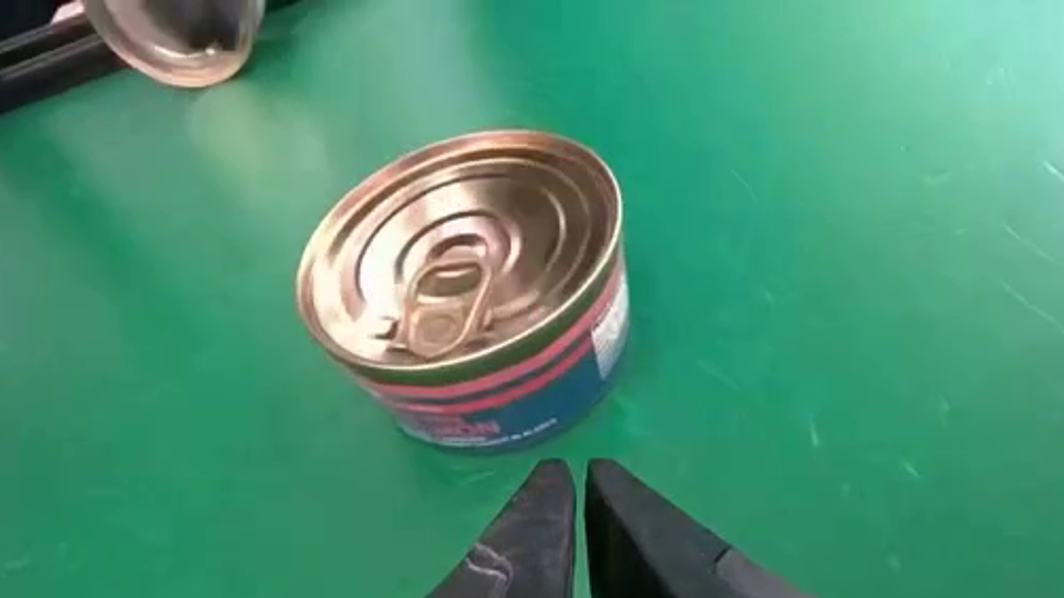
The true width of the can at (469, 287) is 80 mm.
